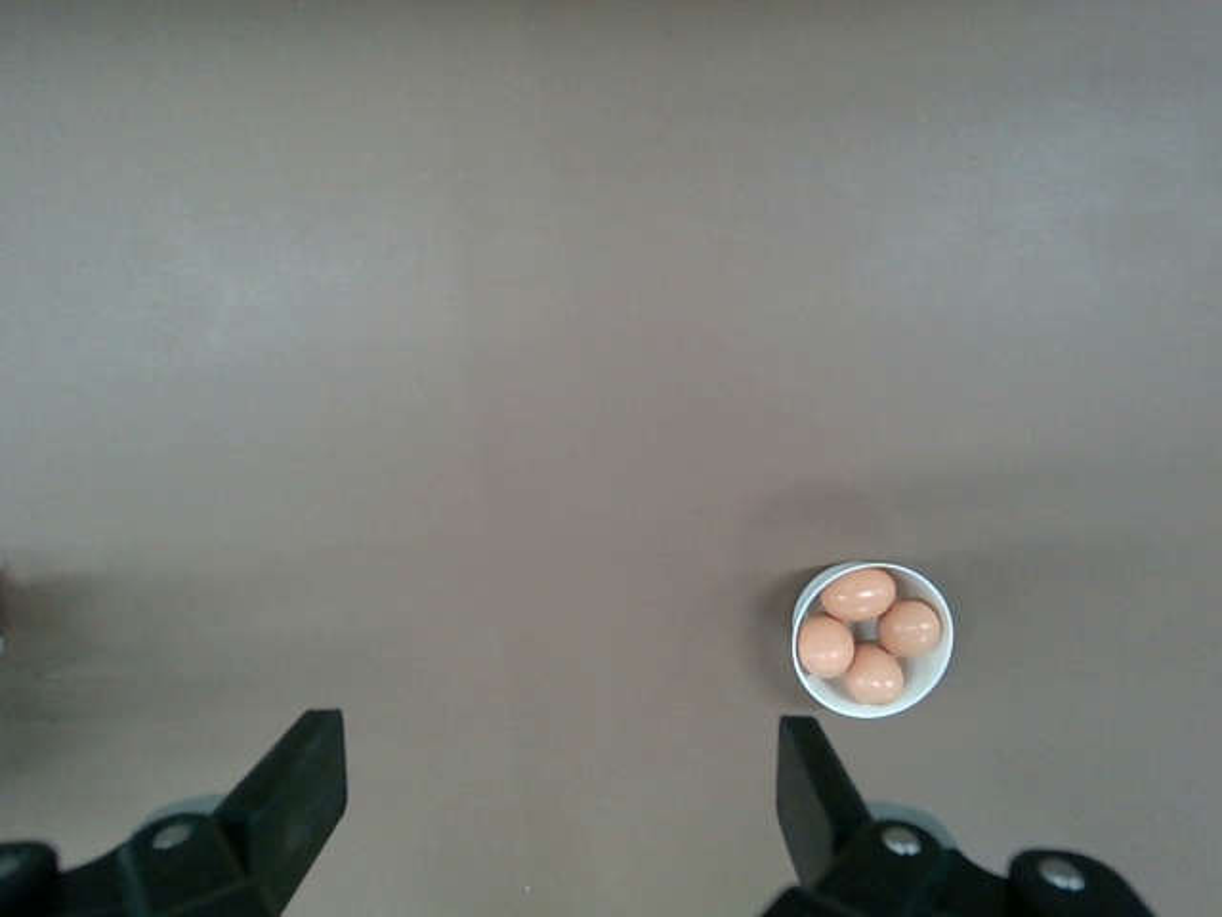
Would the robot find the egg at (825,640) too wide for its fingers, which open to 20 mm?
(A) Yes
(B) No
(A) Yes
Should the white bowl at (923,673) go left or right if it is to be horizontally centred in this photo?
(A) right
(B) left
(B) left
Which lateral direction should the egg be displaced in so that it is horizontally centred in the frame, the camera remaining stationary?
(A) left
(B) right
(A) left
